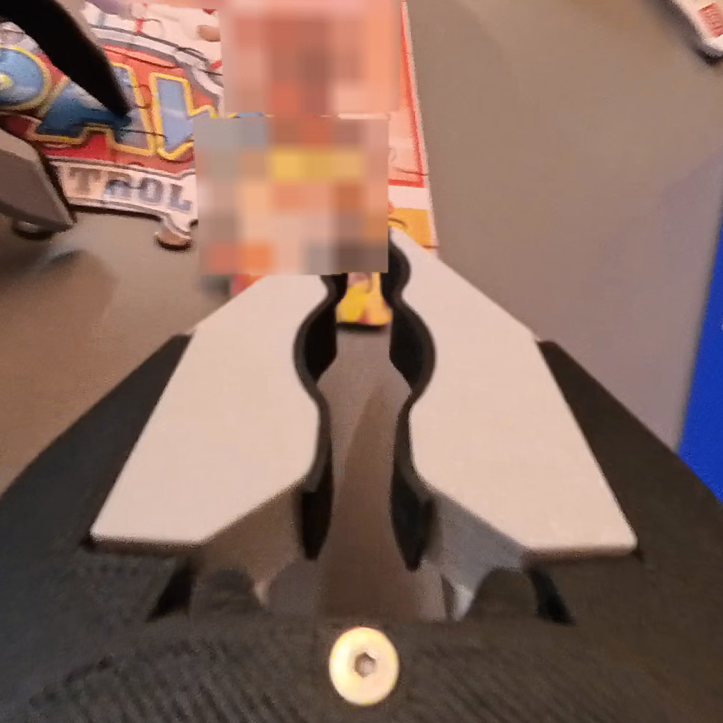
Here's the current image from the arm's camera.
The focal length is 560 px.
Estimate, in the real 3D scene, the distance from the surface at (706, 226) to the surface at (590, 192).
approx. 0.069 metres
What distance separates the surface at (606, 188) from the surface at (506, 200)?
approx. 0.059 metres
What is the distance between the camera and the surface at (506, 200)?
approx. 0.230 metres
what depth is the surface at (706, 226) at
approx. 0.268 metres
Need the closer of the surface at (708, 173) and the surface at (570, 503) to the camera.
the surface at (570, 503)
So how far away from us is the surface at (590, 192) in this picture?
approx. 0.248 metres
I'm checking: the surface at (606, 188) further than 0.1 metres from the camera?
yep
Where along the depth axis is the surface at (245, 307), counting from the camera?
approx. 0.101 metres
